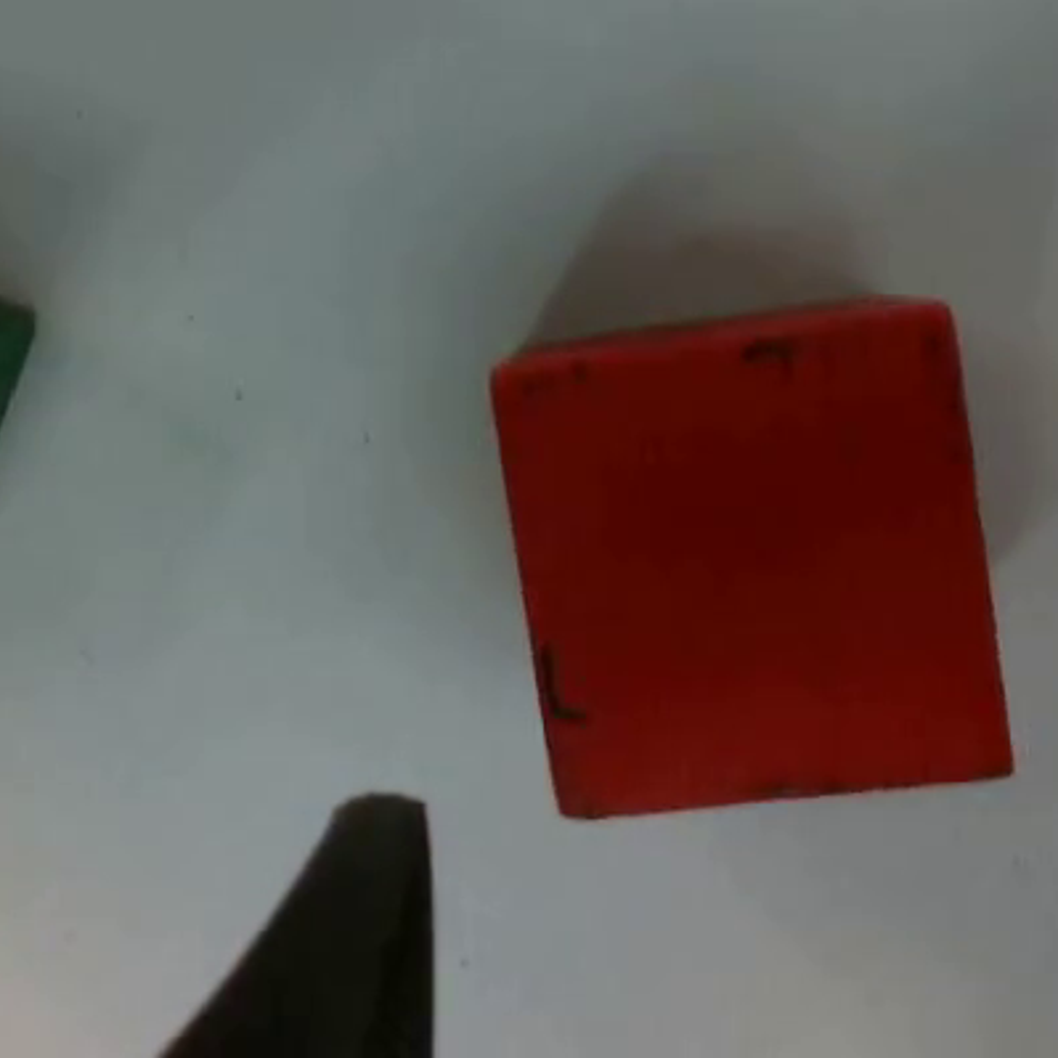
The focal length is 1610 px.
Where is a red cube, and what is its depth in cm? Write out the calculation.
Pixel: (757, 555)
Edge pixels: (524, 591), (982, 531)
Size in the image = √((982 - 524)² + (591 - 531)²) = 462 px
Real size ≈ 4.8 cm
Distance = focal length × real size / size in the image = 1610 × 4.8 / 462 = 16.7 cm
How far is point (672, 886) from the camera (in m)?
0.23
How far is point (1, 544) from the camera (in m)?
0.23
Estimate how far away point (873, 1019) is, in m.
0.23
